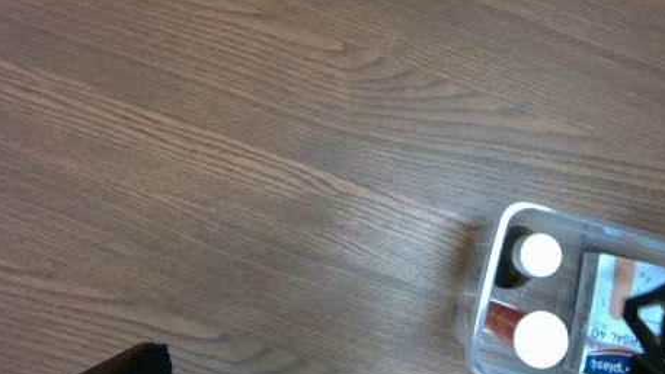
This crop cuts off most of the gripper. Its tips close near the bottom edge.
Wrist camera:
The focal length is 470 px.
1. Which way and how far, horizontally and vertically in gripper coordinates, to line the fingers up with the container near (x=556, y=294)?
15.0 cm right; 19.6 cm down
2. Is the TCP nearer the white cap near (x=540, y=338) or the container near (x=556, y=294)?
white cap
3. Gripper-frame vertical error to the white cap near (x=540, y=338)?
13.0 cm down
